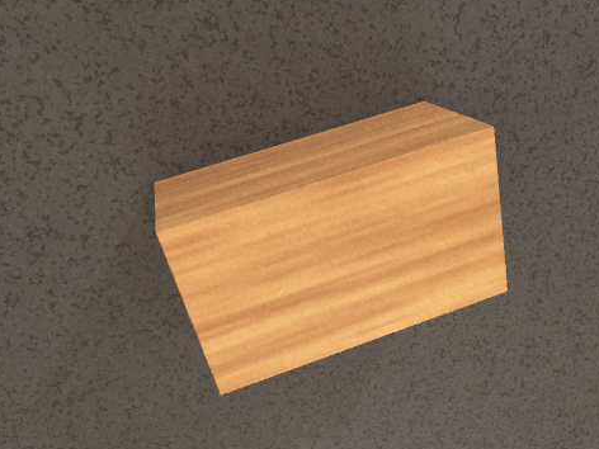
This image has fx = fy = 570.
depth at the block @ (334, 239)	15.1cm
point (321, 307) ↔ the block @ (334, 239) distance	2.1cm
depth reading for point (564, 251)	22.7cm
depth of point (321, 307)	15.7cm
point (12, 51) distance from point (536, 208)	18.3cm
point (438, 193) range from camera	15.3cm
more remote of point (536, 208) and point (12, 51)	point (536, 208)
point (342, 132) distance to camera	17.9cm
